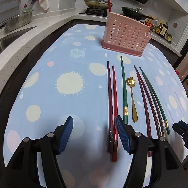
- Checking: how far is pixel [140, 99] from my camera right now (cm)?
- Roughly 19.9 cm.
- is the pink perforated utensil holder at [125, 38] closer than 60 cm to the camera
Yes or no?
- Yes
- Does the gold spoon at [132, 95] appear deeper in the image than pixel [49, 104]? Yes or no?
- Yes
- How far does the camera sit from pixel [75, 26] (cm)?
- Close to 42.7 cm.
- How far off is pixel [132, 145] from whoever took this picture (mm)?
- It's 65 mm away.
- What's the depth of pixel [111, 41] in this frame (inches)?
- Depth: 10.9 in.
